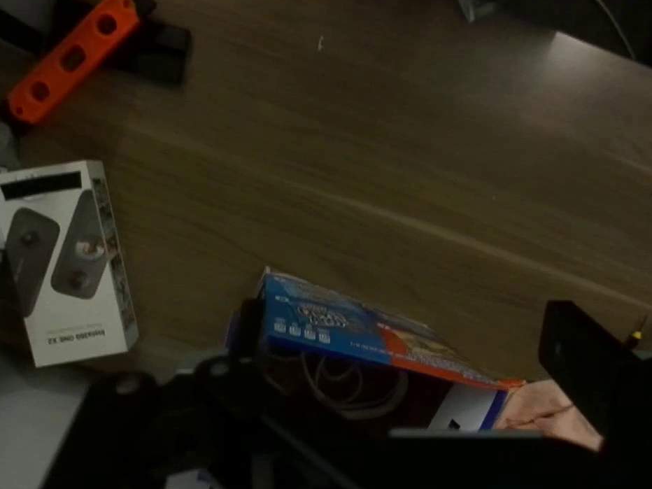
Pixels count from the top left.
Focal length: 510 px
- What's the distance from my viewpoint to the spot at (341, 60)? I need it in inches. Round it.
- 25 inches.
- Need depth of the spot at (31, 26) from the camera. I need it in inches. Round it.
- 22 inches.
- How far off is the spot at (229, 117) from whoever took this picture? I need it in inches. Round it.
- 25 inches.
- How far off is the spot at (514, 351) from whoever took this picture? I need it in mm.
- 725 millimetres.
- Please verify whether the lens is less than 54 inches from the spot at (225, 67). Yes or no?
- Yes.
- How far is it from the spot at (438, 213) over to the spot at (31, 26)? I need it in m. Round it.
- 0.53 metres.
